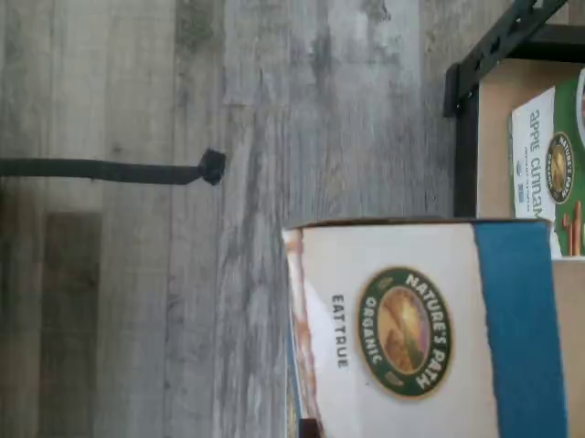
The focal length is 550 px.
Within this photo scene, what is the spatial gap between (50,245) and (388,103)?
0.361 meters

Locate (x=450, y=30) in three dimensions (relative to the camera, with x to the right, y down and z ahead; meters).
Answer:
(0.152, -0.201, 0.562)

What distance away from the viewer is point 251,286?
539 mm

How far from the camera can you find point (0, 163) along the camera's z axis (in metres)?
0.547

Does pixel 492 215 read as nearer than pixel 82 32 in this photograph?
Yes

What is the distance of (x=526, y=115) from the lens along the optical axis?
43.7 cm

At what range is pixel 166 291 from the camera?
0.538 metres

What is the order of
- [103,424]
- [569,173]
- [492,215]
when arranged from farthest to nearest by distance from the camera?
[103,424] > [492,215] > [569,173]

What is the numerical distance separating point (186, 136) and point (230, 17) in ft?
0.423

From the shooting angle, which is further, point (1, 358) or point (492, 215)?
point (1, 358)

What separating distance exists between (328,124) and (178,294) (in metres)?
0.224

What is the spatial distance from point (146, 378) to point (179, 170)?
20.4 centimetres

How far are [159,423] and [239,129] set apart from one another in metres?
0.296

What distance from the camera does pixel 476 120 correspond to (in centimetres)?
47.9

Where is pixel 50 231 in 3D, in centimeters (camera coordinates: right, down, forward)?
(-24.4, 0.2, 54.3)

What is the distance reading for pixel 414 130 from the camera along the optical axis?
554mm

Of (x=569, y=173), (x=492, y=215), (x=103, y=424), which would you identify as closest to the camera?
(x=569, y=173)

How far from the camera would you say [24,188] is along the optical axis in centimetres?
54.6

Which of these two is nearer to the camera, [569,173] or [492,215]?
[569,173]

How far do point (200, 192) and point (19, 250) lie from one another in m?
0.184

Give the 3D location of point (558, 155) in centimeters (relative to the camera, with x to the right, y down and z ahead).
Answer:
(18.0, -5.1, 38.6)

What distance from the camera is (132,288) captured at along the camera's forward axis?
539 millimetres

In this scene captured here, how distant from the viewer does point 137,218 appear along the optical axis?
21.43 inches
